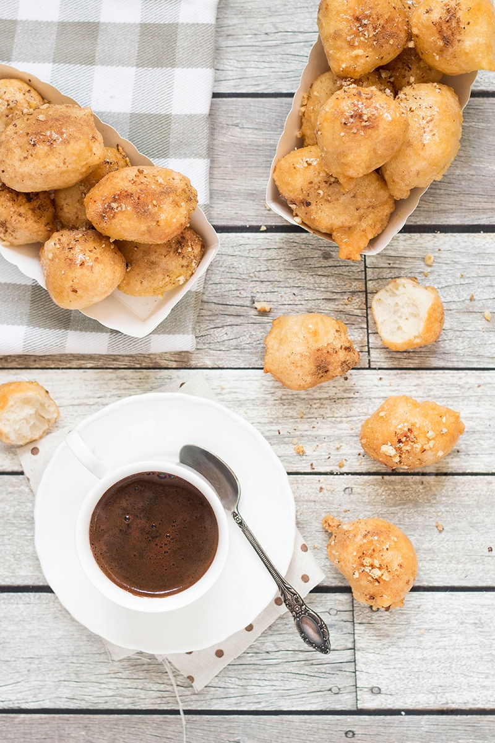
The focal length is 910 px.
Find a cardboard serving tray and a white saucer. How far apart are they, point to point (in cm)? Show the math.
Cardboard serving tray: at (297, 142), depth ≈ 50.9 cm
White saucer: at (166, 441), depth ≈ 49.1 cm
Gap in the image plane ≈ 18.0 cm
Depth gap = 50.9 - 49.1 = 1.8 cm
Straight-line distance = √(gap in the image plane² + depth gap²) = √(18.0² + 1.8²) = 18.1 cm
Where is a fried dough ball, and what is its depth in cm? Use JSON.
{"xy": [332, 201], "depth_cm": 48.5}
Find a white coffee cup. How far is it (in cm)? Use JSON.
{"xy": [93, 501], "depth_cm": 45.6}
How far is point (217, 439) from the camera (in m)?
0.491
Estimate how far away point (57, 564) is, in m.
0.490
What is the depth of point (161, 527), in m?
0.473
